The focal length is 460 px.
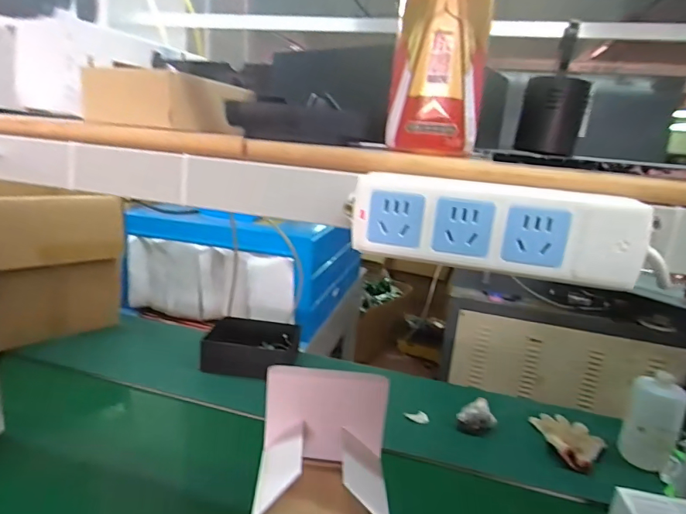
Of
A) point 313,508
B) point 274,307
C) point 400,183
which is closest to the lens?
point 400,183

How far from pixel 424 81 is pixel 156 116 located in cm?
24.1

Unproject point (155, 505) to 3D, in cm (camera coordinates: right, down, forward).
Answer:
(-55.6, 73.7, 137.2)

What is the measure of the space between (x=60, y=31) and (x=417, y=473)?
3.705ft

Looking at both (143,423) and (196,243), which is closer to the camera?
(143,423)

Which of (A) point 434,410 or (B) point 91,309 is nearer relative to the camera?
(A) point 434,410

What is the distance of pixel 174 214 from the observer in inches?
70.13

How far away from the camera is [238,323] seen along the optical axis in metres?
1.367

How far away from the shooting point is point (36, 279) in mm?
1237

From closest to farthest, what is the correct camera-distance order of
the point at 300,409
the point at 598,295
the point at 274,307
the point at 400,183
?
the point at 400,183 < the point at 300,409 < the point at 274,307 < the point at 598,295

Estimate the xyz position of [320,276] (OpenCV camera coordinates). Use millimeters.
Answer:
(-84, 73, 1705)

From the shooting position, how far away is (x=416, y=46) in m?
0.323

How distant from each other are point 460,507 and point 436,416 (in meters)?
0.199

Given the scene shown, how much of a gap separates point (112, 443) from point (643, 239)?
1606 millimetres

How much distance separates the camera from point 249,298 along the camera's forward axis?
166.3 centimetres

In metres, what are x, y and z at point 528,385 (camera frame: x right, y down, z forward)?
(0.895, 0.619, 2.237)

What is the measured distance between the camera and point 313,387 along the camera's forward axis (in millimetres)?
583

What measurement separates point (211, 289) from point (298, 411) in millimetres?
1214

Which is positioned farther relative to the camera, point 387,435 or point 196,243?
point 196,243

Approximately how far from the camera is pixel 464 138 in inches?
13.14

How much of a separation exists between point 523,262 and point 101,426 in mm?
1574

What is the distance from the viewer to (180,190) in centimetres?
37.1

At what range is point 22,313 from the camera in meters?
1.238
